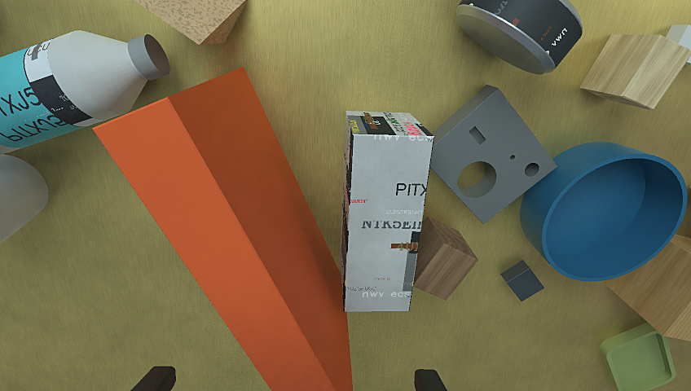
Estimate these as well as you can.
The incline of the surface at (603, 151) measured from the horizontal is 89°.
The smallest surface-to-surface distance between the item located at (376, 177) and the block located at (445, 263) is 0.009 m.
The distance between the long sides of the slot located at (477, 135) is 0.007 m.
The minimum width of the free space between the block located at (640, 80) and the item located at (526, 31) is 0.058 m.
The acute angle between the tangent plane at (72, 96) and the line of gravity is 72°.
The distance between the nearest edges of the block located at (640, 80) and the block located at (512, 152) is 0.060 m.
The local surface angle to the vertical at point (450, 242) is 1°.
